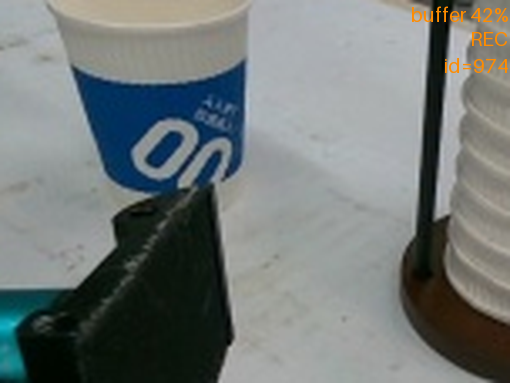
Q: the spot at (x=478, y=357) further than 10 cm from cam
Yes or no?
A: yes
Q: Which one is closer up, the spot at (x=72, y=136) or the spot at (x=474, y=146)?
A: spot at (x=474, y=146)
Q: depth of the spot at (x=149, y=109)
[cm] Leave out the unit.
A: 30.6
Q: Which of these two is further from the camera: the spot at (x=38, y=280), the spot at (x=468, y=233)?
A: spot at (x=38, y=280)
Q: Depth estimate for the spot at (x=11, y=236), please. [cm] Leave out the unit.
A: 33.6
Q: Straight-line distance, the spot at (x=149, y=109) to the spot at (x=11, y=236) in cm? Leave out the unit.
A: 8.5
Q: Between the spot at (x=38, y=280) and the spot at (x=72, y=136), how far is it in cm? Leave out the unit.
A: 12.6
